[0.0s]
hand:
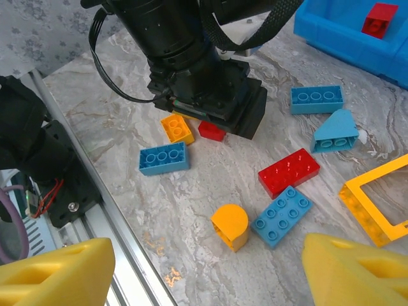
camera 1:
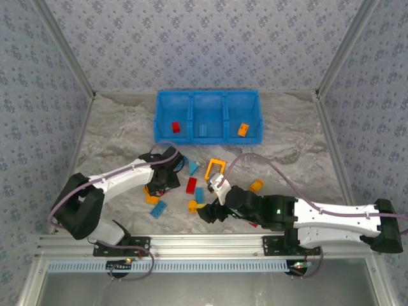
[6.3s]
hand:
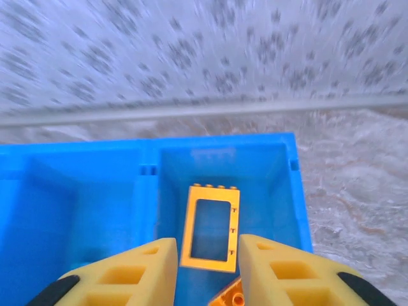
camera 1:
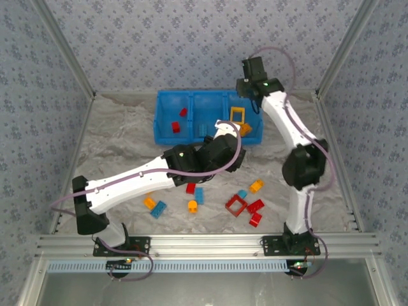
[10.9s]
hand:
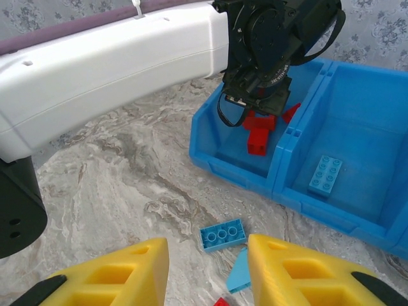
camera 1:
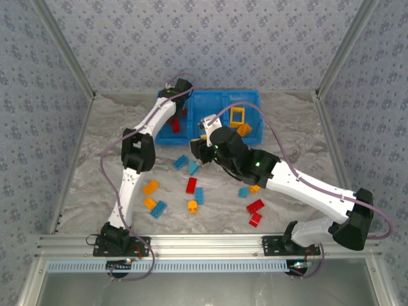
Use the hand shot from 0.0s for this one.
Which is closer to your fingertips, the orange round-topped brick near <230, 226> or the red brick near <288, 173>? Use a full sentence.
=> If you compare the orange round-topped brick near <230, 226> and the red brick near <288, 173>, the one nearest the gripper jaws is the orange round-topped brick.
